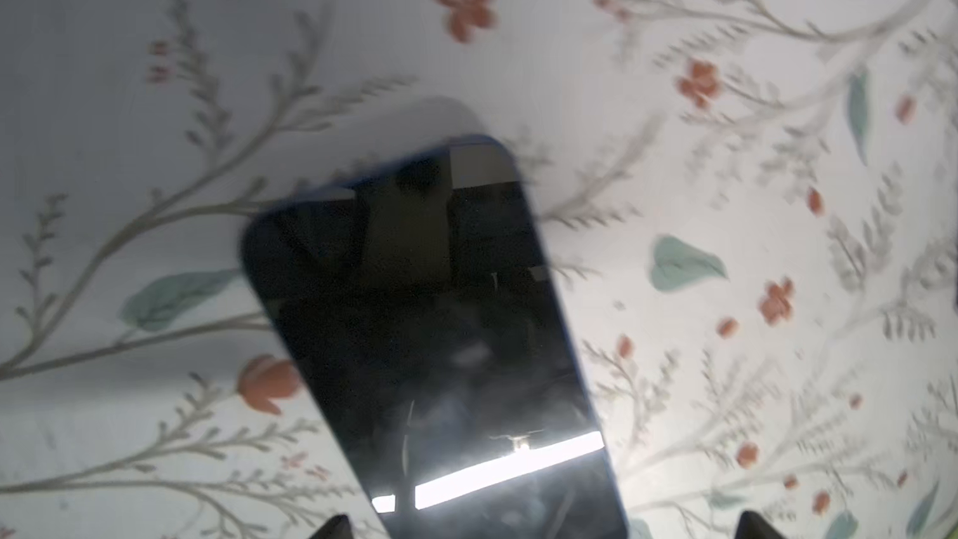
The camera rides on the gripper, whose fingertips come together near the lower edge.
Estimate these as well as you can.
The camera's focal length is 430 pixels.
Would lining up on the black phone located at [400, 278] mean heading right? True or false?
False.
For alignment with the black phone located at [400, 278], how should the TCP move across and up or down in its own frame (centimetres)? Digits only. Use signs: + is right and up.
-4.0, 3.7
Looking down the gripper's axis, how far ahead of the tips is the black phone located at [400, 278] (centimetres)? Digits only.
4.7
